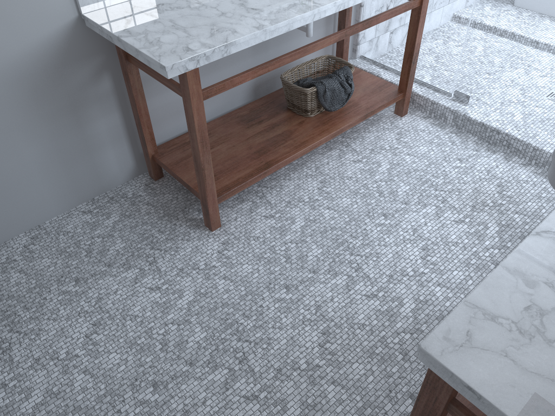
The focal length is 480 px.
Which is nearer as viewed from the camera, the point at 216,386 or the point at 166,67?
the point at 166,67

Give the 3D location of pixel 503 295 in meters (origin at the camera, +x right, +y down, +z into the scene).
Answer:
(0.48, 0.19, 1.02)

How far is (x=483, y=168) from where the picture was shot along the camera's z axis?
2541 millimetres

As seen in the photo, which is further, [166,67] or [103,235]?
[103,235]

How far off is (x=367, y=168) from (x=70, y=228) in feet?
4.98

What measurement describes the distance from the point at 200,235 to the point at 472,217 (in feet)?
4.20

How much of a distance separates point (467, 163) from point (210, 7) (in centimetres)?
154

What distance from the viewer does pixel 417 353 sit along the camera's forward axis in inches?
69.5

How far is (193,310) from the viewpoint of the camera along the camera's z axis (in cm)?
192

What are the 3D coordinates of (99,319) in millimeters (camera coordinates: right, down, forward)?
(-702, 441, 1901)

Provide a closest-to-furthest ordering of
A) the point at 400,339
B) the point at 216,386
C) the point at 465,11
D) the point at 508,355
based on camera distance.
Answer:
the point at 508,355, the point at 216,386, the point at 400,339, the point at 465,11

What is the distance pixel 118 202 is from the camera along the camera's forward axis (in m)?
2.40

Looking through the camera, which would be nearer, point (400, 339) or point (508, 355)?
point (508, 355)

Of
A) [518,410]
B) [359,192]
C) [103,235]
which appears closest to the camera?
[518,410]

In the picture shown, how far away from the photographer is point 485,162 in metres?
2.57

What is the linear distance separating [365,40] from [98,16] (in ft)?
13.4

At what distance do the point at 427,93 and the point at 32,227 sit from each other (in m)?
2.30

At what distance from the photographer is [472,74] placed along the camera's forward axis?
453 cm

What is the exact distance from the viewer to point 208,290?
1992 millimetres

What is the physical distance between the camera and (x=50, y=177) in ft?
7.25

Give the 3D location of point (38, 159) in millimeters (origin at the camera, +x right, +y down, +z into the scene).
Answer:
(-1058, -215, 2129)

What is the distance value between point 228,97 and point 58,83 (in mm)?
943

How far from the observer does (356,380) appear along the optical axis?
1.69 m
